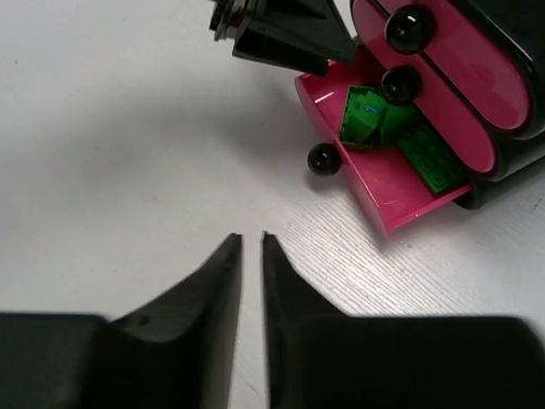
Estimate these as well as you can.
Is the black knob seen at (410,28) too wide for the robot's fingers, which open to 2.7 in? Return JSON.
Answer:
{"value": false}
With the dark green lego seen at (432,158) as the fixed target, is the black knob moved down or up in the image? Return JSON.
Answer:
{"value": "down"}
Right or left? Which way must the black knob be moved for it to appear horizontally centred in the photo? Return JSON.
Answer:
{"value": "left"}
